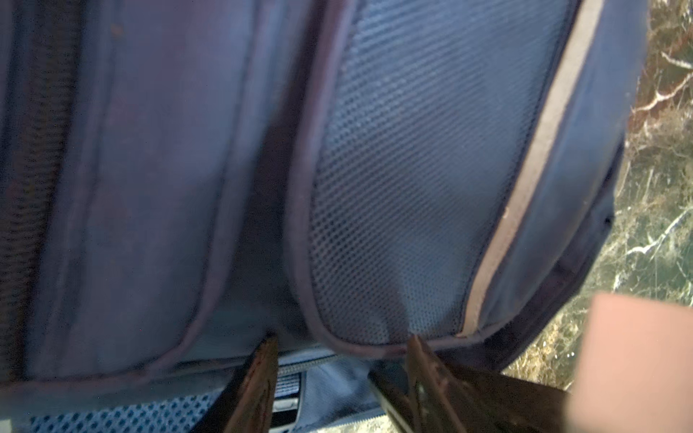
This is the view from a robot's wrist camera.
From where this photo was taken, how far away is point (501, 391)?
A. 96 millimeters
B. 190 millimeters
A.
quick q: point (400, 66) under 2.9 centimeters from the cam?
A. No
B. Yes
A.
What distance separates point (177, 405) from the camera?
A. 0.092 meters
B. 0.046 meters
A.
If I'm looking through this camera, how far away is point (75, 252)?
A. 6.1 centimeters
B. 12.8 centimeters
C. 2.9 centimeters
A.
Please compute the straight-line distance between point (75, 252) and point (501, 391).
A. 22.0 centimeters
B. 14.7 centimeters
B.
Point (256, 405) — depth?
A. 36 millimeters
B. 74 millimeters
B.
